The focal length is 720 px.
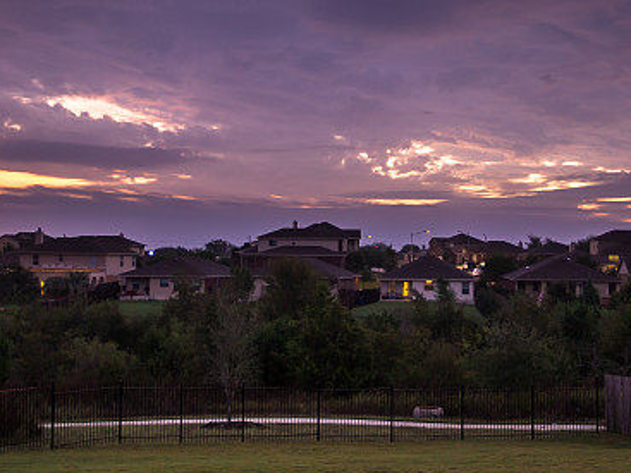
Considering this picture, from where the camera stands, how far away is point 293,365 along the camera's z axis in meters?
35.7

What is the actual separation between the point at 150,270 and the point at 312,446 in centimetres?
5840

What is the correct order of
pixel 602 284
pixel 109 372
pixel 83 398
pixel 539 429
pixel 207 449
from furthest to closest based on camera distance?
1. pixel 602 284
2. pixel 109 372
3. pixel 83 398
4. pixel 539 429
5. pixel 207 449

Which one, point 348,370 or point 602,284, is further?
point 602,284

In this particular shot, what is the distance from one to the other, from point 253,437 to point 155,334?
63.5 ft

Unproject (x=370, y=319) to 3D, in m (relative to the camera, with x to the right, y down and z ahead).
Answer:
(3.37, 4.97, 43.33)

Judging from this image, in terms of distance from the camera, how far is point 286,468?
1487cm

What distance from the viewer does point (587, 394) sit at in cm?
2687

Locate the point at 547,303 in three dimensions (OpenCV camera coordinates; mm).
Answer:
(16169, 4675, 49434)

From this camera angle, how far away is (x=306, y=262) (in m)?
50.5

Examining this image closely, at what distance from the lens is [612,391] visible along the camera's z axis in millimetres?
23019

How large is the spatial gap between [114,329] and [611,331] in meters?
27.6

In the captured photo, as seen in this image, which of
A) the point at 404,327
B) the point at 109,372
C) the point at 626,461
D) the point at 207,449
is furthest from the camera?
the point at 404,327

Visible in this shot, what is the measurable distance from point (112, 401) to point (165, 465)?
13783mm

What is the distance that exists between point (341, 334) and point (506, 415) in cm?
1139

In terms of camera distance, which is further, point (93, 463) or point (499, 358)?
point (499, 358)

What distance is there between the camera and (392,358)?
122 ft

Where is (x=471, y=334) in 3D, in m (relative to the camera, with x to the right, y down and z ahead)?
(8.93, 5.57, 40.68)

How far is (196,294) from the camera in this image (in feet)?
149

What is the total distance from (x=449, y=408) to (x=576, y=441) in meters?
6.99

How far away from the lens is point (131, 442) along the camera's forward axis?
70.2 ft

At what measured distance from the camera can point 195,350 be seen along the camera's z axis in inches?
1471

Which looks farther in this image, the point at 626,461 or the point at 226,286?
the point at 226,286
